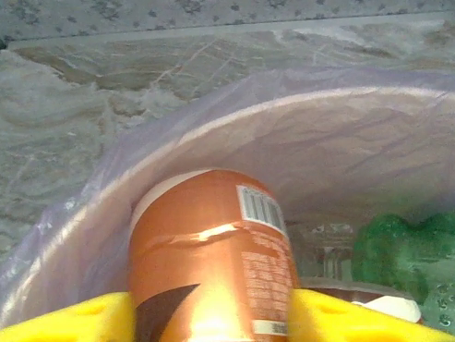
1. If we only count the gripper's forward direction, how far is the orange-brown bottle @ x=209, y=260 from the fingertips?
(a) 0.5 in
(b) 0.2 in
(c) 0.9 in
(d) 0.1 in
(c)
